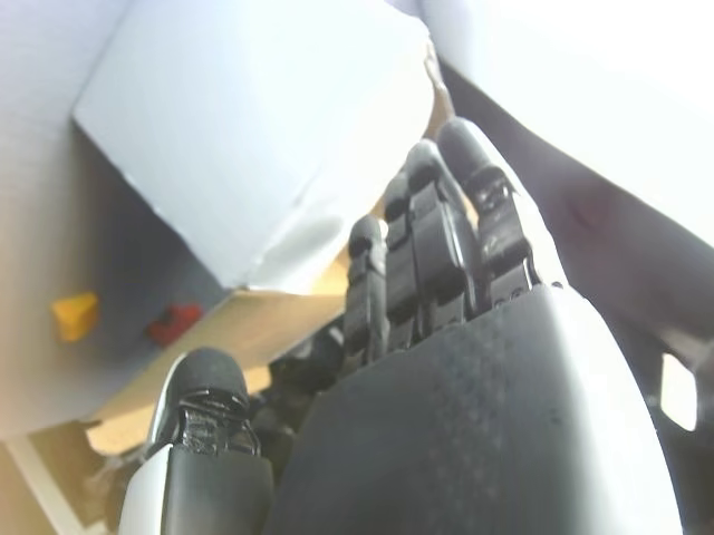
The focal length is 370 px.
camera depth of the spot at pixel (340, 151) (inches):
6
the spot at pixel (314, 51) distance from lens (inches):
6
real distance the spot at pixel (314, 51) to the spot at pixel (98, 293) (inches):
12
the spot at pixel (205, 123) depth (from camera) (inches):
7
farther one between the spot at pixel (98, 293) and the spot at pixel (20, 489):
spot at pixel (20, 489)
